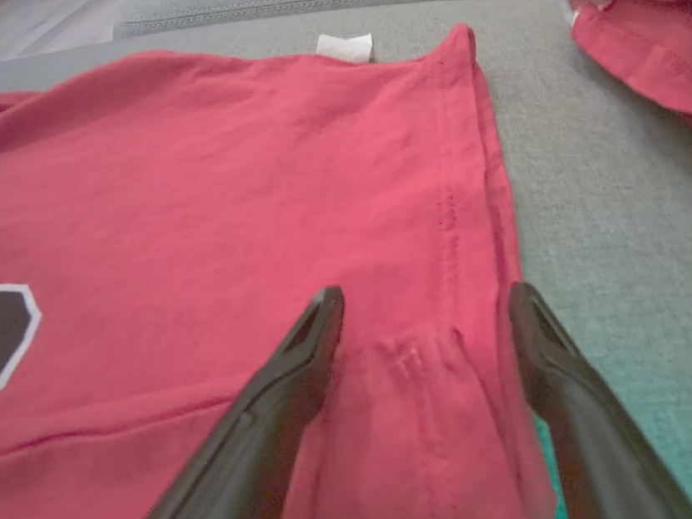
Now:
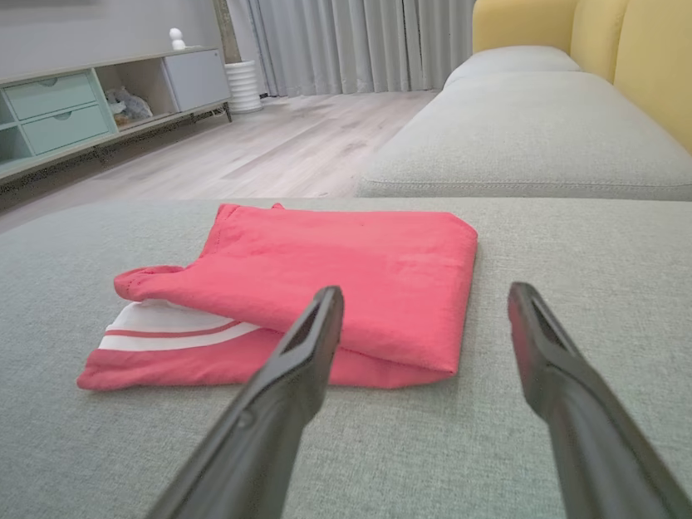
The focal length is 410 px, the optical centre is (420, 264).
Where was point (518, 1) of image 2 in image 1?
out of view
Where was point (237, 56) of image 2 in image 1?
out of view
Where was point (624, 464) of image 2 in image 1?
on the gripper
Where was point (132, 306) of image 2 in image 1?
out of view
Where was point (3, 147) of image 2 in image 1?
out of view
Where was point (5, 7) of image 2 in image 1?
out of view
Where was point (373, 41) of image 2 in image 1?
out of view
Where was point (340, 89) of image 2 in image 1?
out of view
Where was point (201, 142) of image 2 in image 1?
out of view
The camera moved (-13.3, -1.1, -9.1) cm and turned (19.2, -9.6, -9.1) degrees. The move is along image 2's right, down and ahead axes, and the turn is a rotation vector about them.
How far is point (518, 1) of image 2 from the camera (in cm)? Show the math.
Match in image 1: out of view, so can't triangulate
Depth by eye ≈ 236.7 cm
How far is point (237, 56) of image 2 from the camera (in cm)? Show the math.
Match in image 1: out of view, so can't triangulate
Depth by eye ≈ 304.9 cm
